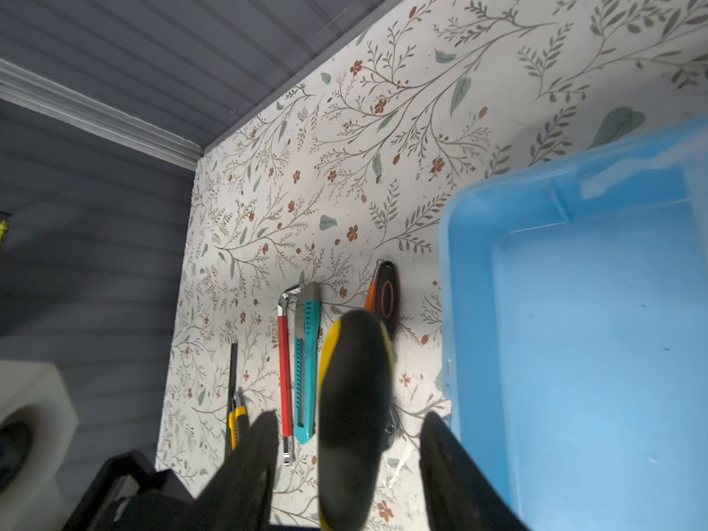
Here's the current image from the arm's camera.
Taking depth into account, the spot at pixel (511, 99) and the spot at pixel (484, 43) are 6 centimetres apart.
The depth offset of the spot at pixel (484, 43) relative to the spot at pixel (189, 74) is -25 centimetres.
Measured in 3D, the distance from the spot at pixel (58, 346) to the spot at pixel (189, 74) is 51 centimetres.
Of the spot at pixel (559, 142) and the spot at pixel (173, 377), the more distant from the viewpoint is the spot at pixel (173, 377).
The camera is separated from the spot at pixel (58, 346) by 53 centimetres.
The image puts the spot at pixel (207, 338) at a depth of 52 centimetres.
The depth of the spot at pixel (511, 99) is 23 centimetres.
